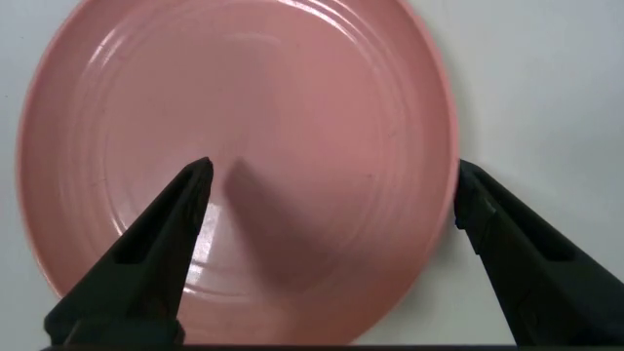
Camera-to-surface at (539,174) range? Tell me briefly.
Roughly 12.1 cm.
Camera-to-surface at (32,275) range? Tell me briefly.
Roughly 14.6 cm.
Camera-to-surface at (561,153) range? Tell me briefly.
Roughly 12.0 cm.
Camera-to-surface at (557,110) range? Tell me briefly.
Roughly 12.1 cm.
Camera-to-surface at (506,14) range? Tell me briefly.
Roughly 12.6 cm.
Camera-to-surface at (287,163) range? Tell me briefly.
Roughly 13.5 cm.
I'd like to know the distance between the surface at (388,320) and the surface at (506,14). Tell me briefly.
approx 13.1 cm
